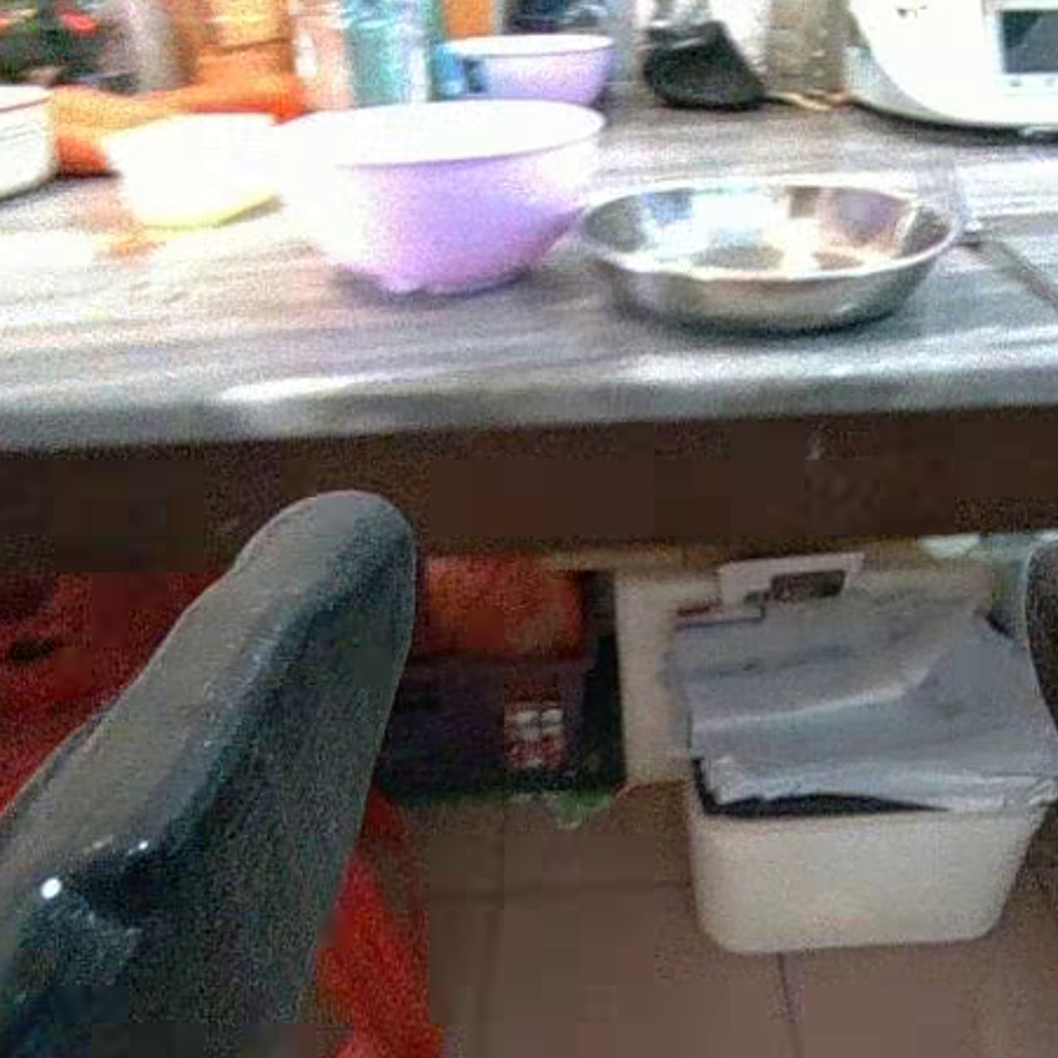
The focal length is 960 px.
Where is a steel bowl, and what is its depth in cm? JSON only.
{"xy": [751, 256], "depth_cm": 43.7}
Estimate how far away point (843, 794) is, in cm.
81.3
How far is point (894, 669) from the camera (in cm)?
87.0
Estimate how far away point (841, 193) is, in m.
0.45
